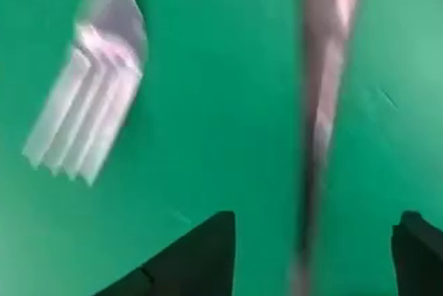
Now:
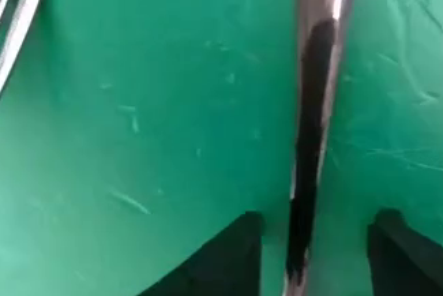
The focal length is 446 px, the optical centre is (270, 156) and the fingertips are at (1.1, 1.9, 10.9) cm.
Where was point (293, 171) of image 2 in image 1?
[297, 195]
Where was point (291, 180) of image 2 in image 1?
[294, 202]
